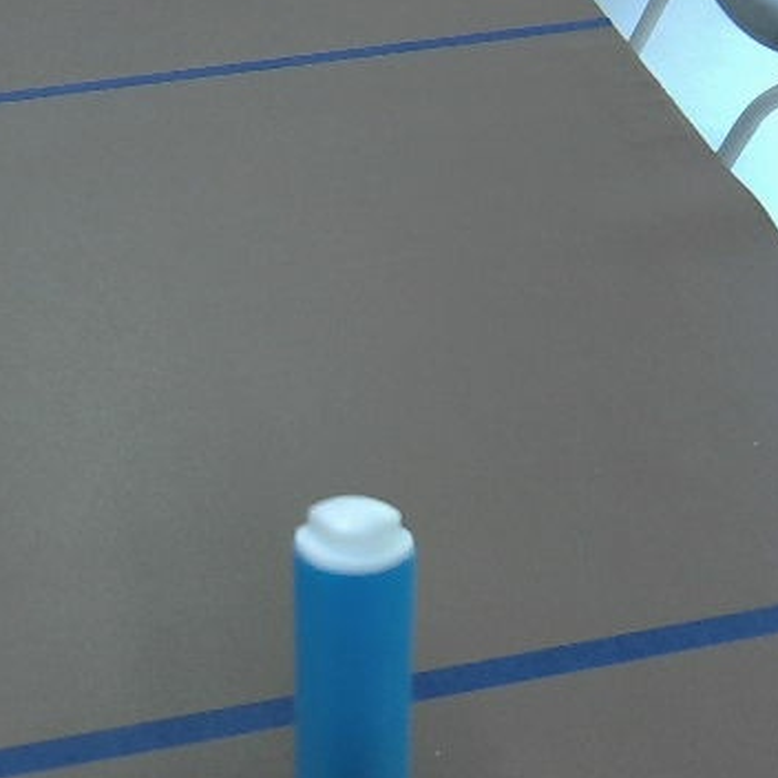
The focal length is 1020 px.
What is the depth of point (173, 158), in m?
0.553
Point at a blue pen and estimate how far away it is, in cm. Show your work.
Location: (354, 553)
Endpoints: (297, 707), (409, 707)
Size in the image = 409 − 297 = 112 px
Physical size ≈ 1.8 cm
Distance from the camera = focal length × physical size ÷ size in the image = 1020 × 1.8 ÷ 112 = 16.4 cm
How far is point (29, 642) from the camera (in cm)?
36.6
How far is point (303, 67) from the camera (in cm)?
60.9
